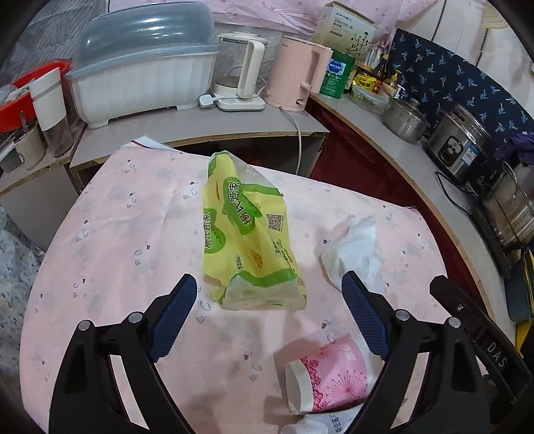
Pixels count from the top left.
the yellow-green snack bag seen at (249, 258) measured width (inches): 3.8
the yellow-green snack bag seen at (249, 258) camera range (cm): 16.5
